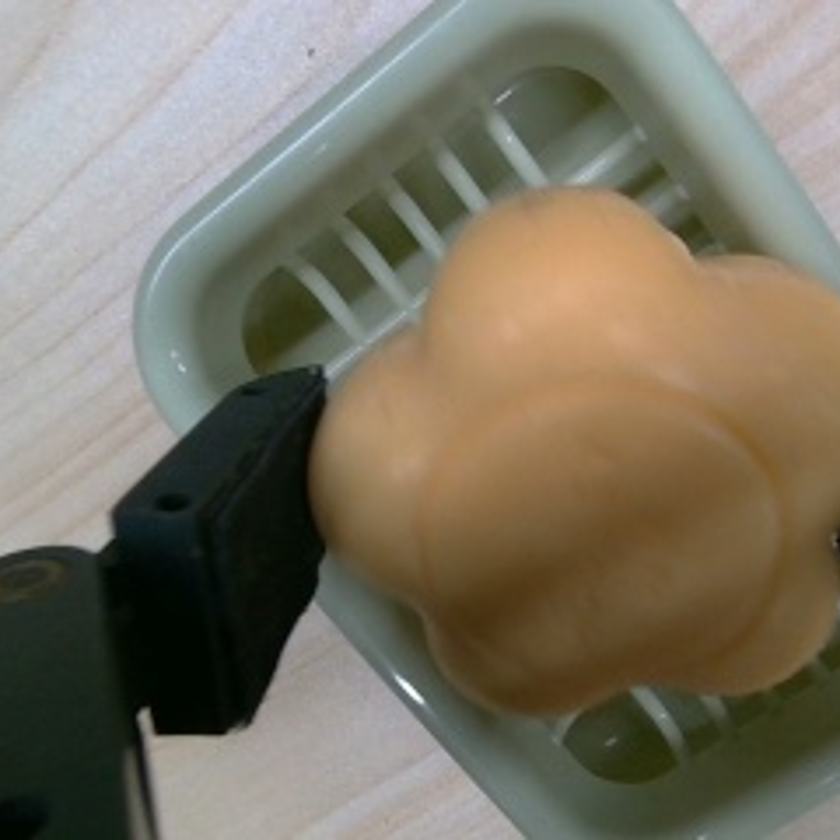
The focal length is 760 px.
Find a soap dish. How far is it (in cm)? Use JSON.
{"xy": [558, 92], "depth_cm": 11.0}
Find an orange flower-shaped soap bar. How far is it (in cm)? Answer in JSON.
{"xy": [603, 446], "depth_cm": 6.8}
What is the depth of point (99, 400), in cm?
13.7
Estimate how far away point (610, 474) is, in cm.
6.9
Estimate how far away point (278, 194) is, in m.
0.096
